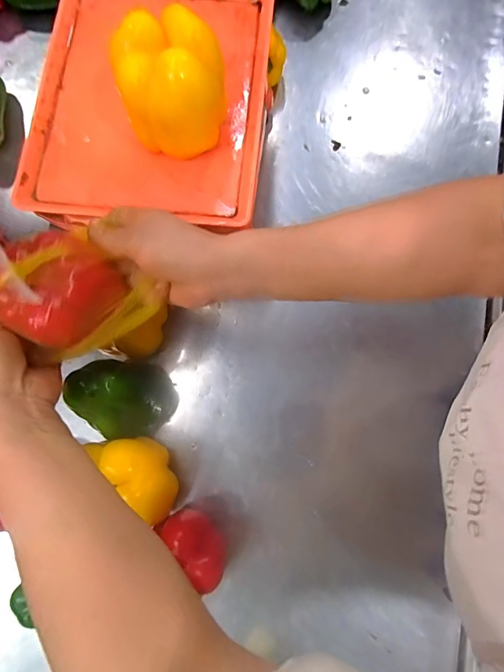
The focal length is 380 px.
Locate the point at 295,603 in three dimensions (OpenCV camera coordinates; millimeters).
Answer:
(46, 288, 412)

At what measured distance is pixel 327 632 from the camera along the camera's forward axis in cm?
40.7

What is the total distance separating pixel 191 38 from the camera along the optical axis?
313mm

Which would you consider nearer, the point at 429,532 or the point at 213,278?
the point at 213,278

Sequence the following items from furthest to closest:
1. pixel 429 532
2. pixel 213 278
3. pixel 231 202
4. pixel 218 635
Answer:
pixel 429 532
pixel 231 202
pixel 213 278
pixel 218 635

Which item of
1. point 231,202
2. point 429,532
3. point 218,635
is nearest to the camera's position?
point 218,635

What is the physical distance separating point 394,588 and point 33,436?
1.298 feet

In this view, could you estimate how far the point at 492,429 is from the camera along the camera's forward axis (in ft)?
0.72

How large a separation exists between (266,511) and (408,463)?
181 mm

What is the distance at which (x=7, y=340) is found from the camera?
288 millimetres

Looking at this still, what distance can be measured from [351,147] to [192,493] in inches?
19.29

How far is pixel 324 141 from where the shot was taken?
1.723ft

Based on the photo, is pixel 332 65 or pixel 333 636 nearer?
pixel 333 636

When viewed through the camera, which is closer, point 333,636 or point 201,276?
point 201,276

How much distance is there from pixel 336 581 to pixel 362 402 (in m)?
0.20

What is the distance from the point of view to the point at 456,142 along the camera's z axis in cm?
52.5

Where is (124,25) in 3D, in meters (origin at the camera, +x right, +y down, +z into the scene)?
(-0.107, -0.258, 0.318)

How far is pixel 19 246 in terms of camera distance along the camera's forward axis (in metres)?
0.29

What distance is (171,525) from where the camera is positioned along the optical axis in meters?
0.38

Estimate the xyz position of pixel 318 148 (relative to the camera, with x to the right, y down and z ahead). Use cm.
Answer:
(9.0, -25.5, 52.2)

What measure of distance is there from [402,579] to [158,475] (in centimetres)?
28.7

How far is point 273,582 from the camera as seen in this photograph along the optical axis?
41.5 centimetres

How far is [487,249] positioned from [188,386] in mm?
333
